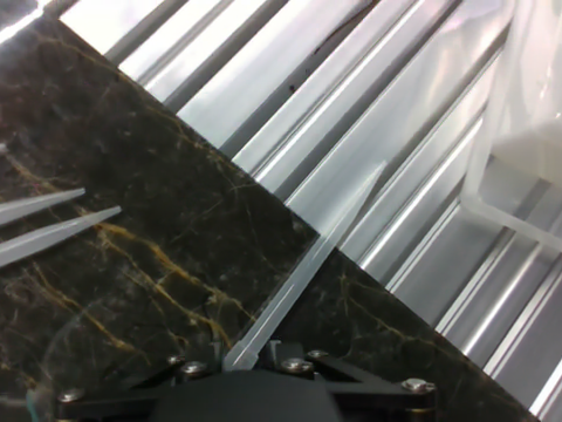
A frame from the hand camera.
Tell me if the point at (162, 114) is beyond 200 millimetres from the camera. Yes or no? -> Yes
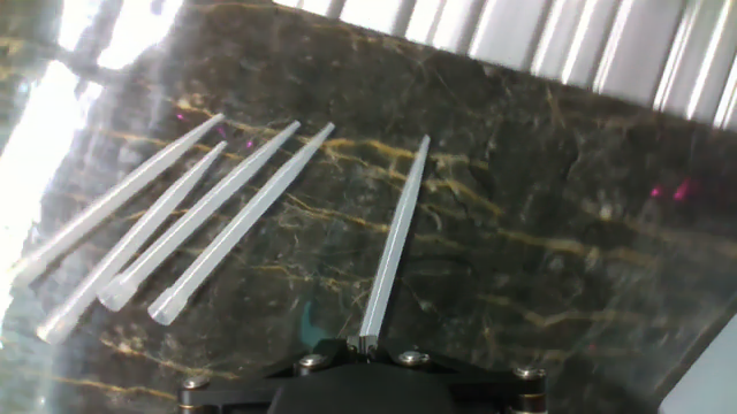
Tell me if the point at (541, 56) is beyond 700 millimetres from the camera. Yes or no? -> No
